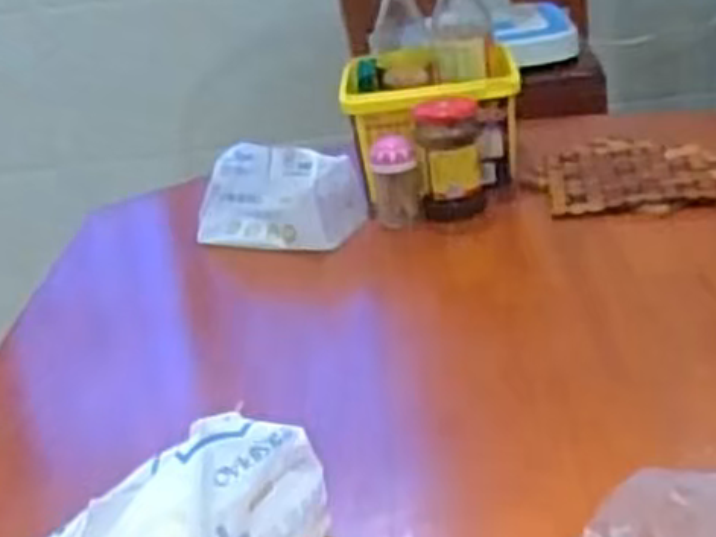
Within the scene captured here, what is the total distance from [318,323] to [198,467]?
0.348m

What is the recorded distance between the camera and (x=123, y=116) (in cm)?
217.4

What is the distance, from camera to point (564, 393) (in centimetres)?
75.3

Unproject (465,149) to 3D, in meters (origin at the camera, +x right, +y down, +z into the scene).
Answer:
(0.107, -0.118, 1.067)

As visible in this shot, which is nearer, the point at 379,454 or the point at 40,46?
the point at 379,454

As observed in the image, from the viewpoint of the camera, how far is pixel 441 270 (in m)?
0.999

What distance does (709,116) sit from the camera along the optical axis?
135.1 cm

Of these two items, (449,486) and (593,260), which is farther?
(593,260)

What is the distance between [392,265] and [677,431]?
15.50 inches

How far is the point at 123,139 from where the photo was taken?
7.160 feet

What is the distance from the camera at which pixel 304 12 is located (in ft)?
7.253

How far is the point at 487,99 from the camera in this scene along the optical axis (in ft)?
3.621

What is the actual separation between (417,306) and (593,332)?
0.165m

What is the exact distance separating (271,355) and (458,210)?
322 millimetres

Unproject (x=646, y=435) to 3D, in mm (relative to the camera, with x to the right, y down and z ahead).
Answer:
(183, 105, 688)

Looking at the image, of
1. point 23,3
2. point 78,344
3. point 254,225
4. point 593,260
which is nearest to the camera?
point 78,344

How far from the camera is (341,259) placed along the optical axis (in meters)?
1.046

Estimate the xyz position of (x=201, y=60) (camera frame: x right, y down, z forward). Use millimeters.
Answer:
(-319, -425, 2195)

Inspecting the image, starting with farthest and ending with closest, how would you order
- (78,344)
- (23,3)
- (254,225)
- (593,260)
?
(23,3)
(254,225)
(593,260)
(78,344)

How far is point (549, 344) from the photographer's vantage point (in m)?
0.823

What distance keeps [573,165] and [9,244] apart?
1.334 m

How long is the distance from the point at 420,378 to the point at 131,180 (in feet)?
4.917

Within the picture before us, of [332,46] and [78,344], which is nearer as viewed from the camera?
[78,344]
